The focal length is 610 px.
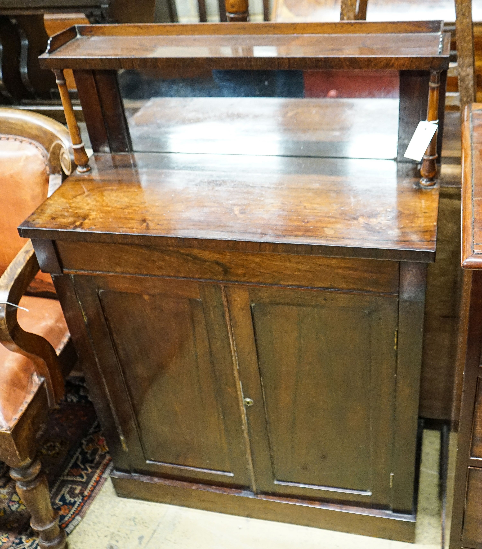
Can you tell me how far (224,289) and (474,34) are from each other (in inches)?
58.6

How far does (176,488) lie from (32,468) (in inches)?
19.1

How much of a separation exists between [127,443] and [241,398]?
0.46 metres

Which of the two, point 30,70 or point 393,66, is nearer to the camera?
point 393,66

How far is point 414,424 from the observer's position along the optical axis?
156cm

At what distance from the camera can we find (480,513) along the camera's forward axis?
1424 mm

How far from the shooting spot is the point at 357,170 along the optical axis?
60.2 inches

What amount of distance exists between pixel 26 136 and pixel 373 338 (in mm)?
1117

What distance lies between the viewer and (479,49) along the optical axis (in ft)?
7.45

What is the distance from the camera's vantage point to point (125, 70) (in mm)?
1619

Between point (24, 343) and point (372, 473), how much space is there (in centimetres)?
101

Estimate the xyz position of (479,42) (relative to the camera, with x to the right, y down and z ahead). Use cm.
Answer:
(88, -85, 226)

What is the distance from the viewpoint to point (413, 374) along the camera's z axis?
1.47m

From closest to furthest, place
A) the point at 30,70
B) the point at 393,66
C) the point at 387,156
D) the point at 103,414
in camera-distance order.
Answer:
the point at 393,66, the point at 387,156, the point at 103,414, the point at 30,70

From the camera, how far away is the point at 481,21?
7.32 feet

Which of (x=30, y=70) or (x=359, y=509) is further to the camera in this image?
(x=30, y=70)

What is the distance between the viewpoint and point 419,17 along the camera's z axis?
2230 mm

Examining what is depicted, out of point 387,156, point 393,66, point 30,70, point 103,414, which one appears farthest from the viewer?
point 30,70

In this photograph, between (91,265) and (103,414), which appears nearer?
(91,265)

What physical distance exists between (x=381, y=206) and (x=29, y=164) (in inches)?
39.8

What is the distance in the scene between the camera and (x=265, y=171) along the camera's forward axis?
1.57 m

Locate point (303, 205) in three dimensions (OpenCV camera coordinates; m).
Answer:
(0.14, -0.16, 1.41)

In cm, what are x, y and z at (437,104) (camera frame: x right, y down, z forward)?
(43, -37, 134)
